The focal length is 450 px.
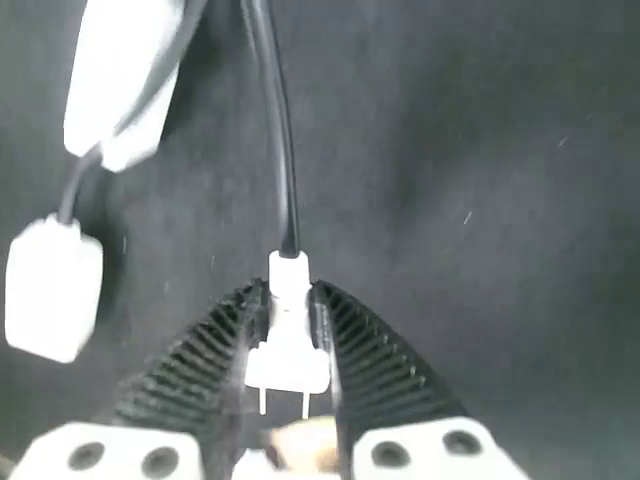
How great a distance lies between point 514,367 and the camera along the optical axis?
0.20 meters

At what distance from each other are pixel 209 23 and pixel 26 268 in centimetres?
11.3

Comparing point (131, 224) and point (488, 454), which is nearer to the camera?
point (488, 454)

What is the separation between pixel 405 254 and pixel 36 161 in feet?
0.49

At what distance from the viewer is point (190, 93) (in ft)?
0.53

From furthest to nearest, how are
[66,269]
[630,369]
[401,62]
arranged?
[630,369] → [66,269] → [401,62]

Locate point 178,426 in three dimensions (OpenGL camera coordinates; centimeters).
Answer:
(-2.4, -3.4, -8.0)

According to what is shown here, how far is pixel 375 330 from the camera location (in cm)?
10.7

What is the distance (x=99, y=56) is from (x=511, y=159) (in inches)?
5.54

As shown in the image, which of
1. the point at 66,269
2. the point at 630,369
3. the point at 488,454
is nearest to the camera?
the point at 488,454

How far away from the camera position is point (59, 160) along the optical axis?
0.17 metres

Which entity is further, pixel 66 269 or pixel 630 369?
pixel 630 369

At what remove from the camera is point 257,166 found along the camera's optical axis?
6.78 inches

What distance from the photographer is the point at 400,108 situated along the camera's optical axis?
0.527 feet

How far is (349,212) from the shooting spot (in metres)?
0.18

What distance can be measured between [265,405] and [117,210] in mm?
114

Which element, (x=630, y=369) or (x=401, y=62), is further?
(x=630, y=369)

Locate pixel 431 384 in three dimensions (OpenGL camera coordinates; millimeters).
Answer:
(23, -30, -90)

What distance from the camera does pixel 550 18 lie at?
14.7 cm

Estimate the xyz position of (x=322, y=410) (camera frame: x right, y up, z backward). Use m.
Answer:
(0.004, -0.086, -0.221)

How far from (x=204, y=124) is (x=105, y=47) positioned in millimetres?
42

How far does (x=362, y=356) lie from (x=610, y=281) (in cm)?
14.0

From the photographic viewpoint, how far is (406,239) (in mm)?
182
